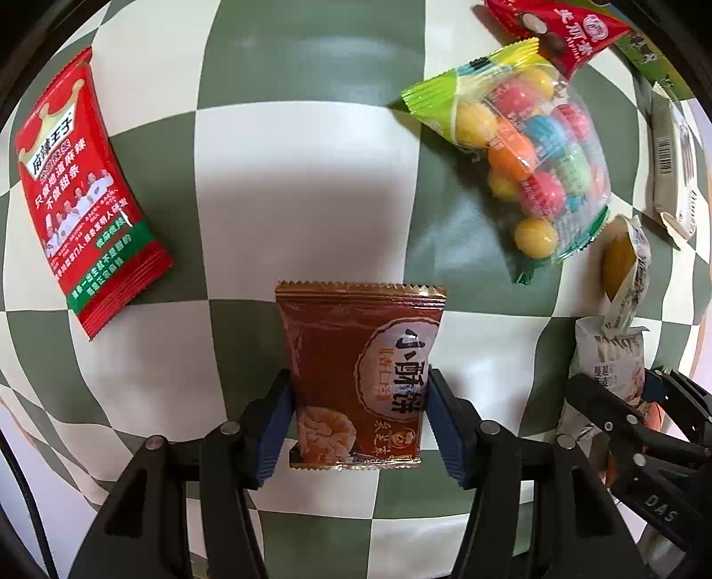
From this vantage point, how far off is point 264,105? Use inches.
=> Around 3.6 inches.
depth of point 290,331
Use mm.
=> Around 102 millimetres.
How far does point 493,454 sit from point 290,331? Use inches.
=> Around 3.2 inches.
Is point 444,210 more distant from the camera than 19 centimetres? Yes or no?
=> No.
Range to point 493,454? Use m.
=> Around 0.062 metres.
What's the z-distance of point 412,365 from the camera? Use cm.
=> Around 10.5 centimetres.
